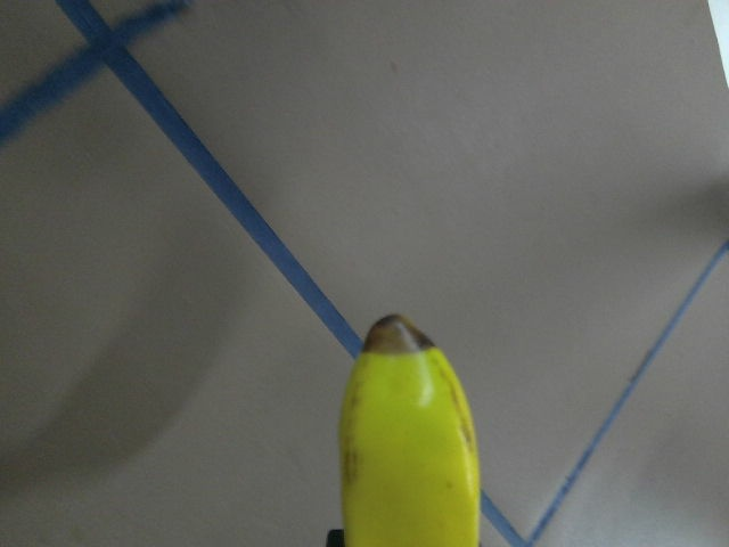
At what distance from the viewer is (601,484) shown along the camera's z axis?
30.3 cm

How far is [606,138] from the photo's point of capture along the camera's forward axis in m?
0.31

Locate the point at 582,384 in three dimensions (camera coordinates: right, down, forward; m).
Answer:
(0.123, 0.061, 0.299)

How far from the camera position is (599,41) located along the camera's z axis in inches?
11.97

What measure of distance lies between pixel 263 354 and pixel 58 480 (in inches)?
3.43

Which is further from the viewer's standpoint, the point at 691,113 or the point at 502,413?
the point at 691,113

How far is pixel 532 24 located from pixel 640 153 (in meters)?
0.10

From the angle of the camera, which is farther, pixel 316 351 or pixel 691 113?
pixel 691 113

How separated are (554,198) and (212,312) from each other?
7.52 inches

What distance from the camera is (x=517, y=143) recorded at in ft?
0.92

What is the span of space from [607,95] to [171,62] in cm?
23.8

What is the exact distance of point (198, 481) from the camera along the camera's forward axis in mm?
215

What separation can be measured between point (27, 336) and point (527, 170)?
0.24 m

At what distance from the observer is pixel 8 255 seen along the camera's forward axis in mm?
189

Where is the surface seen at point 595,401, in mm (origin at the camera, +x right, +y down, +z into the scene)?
(131, 71, 302)

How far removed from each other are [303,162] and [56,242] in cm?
10.2

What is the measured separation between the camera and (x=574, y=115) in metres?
0.30

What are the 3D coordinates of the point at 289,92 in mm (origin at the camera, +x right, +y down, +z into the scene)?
(-33, -80, 232)

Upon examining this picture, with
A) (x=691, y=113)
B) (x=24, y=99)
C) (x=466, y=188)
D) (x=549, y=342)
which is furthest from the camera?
(x=691, y=113)

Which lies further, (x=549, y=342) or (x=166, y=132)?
(x=549, y=342)

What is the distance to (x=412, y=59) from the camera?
0.26m

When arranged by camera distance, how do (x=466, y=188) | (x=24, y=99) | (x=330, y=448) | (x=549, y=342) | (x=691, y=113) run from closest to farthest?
(x=24, y=99), (x=330, y=448), (x=466, y=188), (x=549, y=342), (x=691, y=113)

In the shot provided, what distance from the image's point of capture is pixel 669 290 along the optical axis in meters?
0.33
